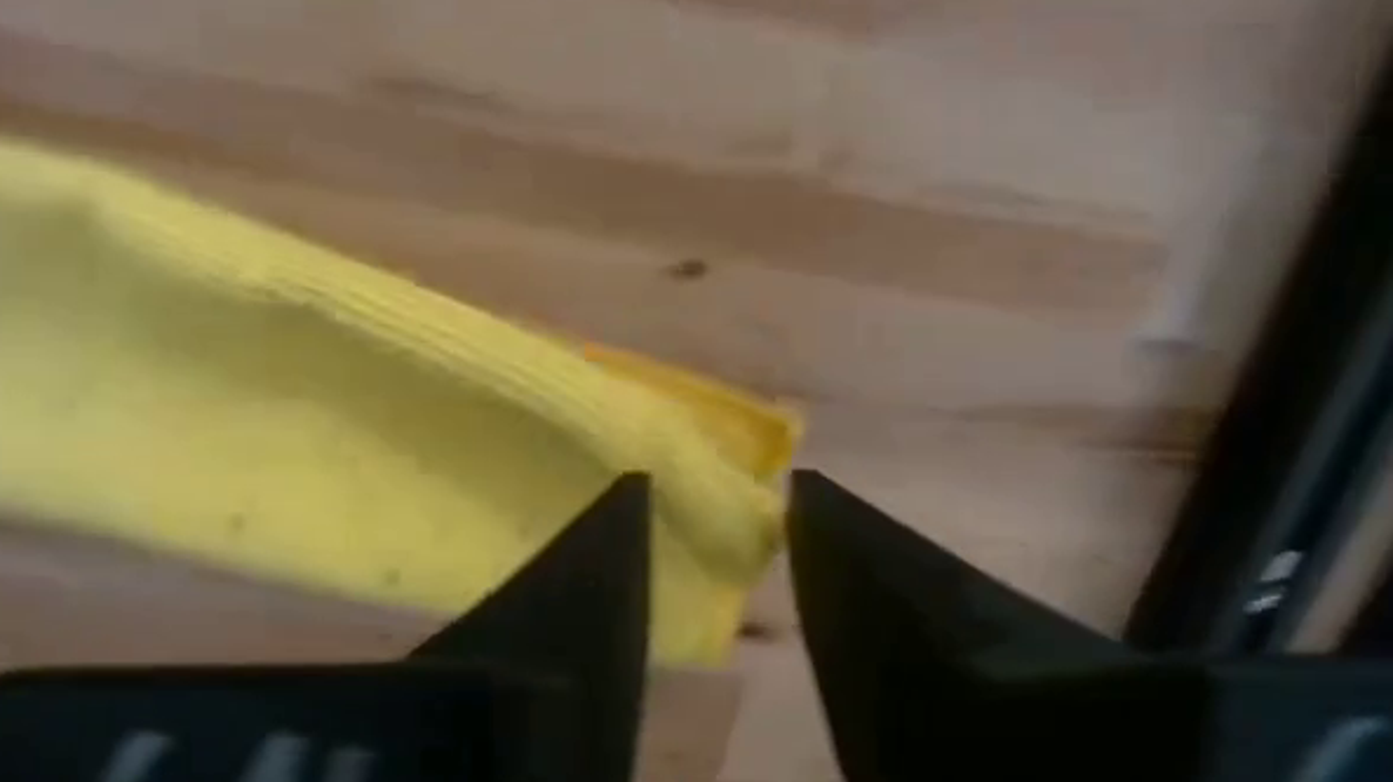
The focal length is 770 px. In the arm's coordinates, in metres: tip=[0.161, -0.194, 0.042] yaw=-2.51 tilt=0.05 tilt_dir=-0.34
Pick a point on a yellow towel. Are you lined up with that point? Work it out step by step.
Yellow towel: pixel (189, 391)
Spot straight below the gripper: (710, 379)
Gap right in the image: about -0.105 m
Gap up in the image: about 0.001 m
Image right, in the arm's axes = (cos(yaw), sin(yaw)) = (cos(-2.51), sin(-2.51)) = (-0.807, -0.590)
Image up, in the arm's axes = (-sin(yaw), cos(yaw)) = (0.590, -0.807)
Move = gap right * image right + gap up * image up = -0.105 * (-0.807, -0.590) + 0.001 * (0.590, -0.807) = (0.085, 0.061) m
Target = tip + move = (0.161, -0.194) + (0.085, 0.061) = (0.246, -0.133) m
Distance to move = sqrt(0.085^2 + 0.061^2) = 0.105 m
Lined up (within 0.02 m)? 0.105 >= 0.02, so no
